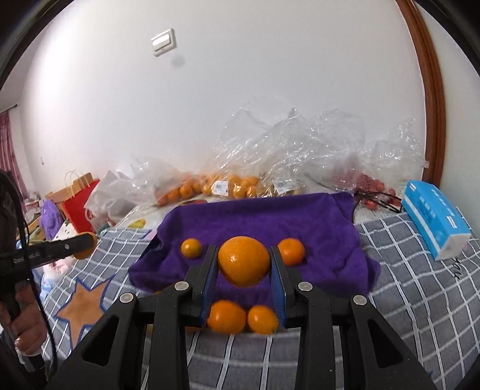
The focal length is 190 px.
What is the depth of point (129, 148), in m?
0.596
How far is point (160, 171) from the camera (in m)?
0.438
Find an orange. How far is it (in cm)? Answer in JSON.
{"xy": [244, 260], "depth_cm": 10.1}
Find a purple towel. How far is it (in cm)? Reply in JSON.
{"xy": [337, 265], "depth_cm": 21.9}
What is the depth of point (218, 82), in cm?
42.6
